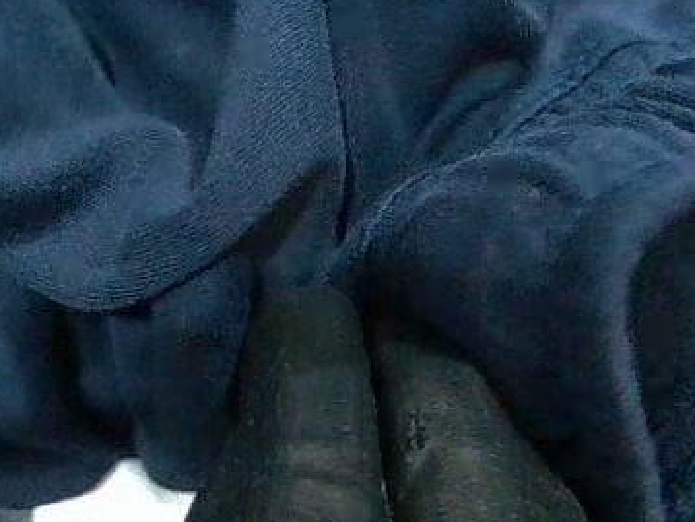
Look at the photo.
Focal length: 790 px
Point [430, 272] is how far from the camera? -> 72 mm
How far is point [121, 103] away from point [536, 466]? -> 73 mm
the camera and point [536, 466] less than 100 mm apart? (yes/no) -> yes
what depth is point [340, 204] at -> 102 mm
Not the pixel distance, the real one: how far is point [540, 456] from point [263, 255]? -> 44 mm
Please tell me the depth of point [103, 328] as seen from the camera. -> 104 mm
